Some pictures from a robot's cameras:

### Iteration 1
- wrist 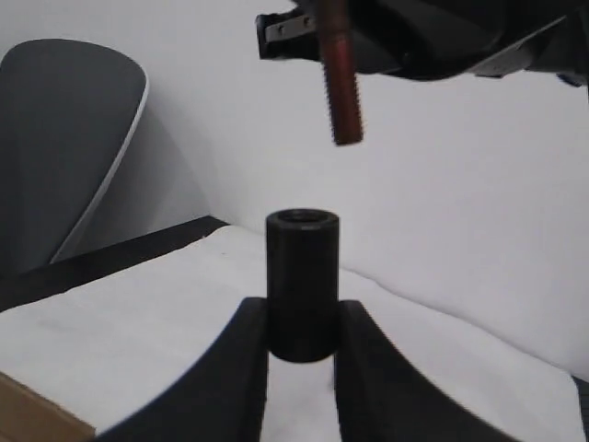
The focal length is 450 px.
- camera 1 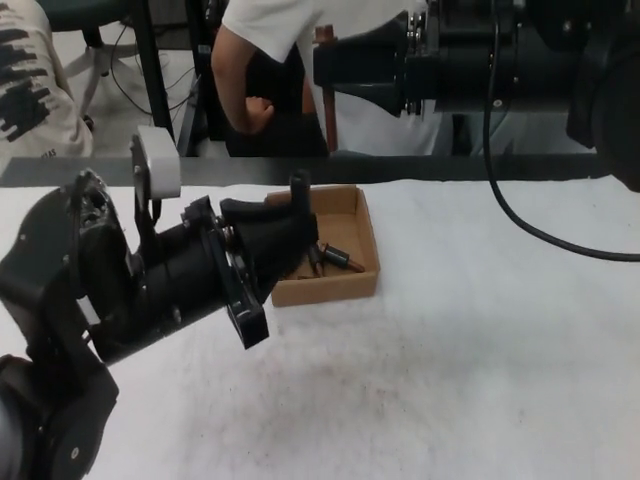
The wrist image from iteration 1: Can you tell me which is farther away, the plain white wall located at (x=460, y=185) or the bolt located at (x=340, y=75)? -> The more distant is the plain white wall.

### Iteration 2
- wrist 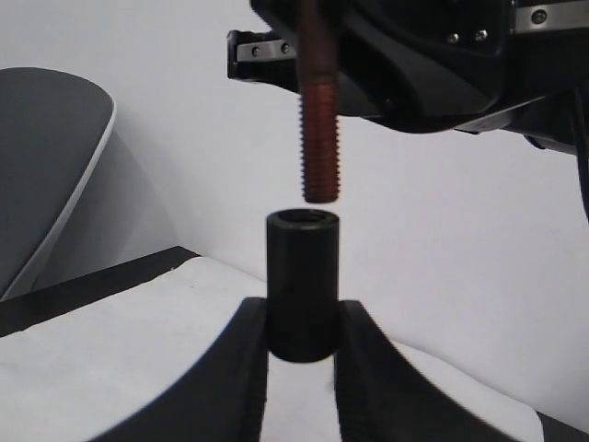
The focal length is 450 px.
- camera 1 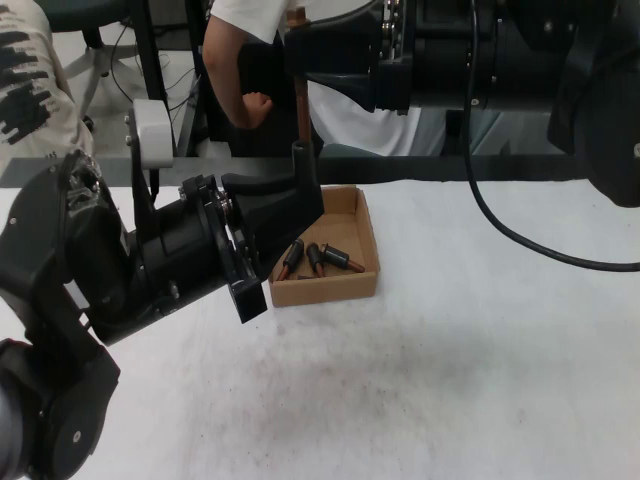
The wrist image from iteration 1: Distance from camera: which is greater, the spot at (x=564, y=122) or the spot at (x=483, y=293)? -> The spot at (x=483, y=293) is further away.
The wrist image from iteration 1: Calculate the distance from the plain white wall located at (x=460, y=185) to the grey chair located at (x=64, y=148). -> Approximately 60.8 centimetres.
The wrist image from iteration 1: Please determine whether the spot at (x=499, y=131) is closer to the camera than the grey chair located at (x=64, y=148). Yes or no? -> Yes.
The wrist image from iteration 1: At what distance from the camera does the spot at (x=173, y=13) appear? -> Somewhere near 76.4 centimetres.
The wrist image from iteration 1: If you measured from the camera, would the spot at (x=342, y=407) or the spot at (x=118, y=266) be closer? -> The nearer one is the spot at (x=342, y=407).
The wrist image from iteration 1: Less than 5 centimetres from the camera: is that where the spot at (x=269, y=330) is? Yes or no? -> No.
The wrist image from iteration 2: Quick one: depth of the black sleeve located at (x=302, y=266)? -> 10.4 centimetres, roughly.
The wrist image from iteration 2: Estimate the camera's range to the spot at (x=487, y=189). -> Approximately 60.8 centimetres.
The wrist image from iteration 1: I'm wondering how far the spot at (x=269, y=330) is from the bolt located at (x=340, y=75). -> They're about 6.9 centimetres apart.
